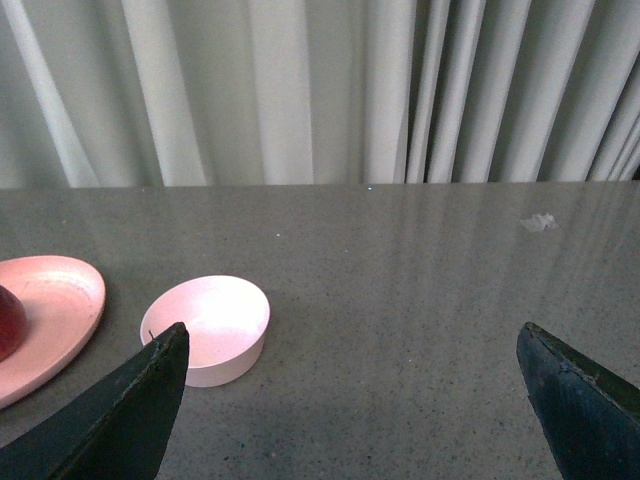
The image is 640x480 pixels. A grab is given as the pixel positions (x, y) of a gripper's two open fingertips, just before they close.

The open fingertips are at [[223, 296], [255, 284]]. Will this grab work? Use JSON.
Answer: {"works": false, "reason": "finger_hits_object"}

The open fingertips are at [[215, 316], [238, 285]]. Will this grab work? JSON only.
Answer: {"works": true}

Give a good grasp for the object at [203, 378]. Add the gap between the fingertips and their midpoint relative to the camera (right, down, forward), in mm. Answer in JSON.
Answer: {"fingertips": [[243, 325], [278, 317]], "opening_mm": 37, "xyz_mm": [-62, 80, 416]}

